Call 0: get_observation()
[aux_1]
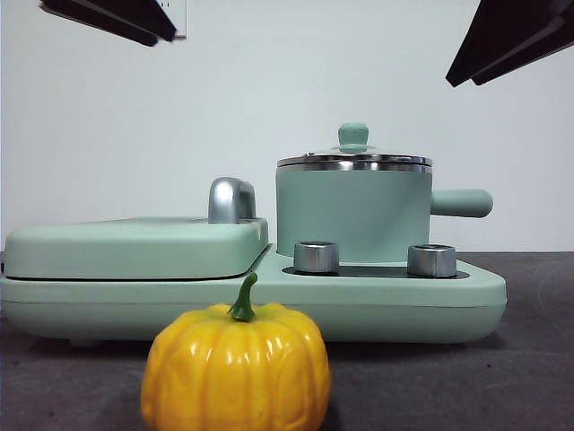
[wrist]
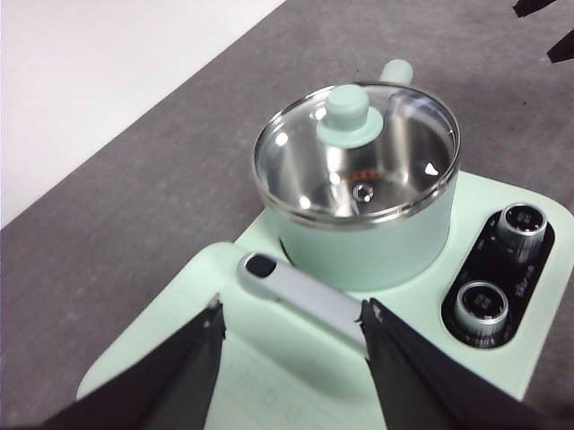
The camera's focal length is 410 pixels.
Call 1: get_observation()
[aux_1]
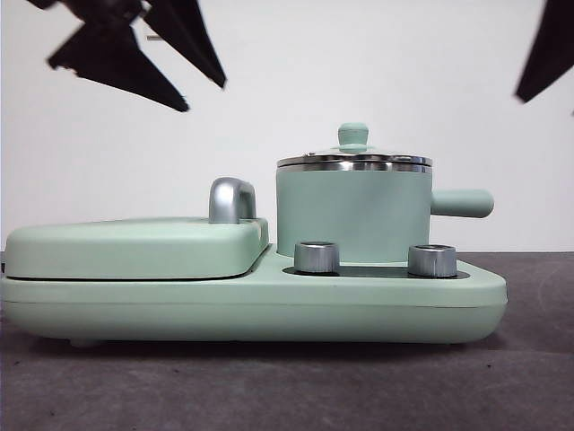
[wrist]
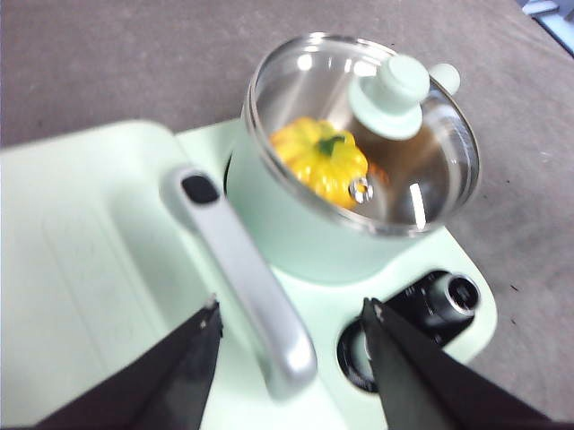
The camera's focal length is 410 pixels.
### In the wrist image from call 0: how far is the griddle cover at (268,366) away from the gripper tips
0.169 metres.

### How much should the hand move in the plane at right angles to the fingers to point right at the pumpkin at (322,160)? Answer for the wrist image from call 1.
Right 0.019 metres / up 0.008 metres.

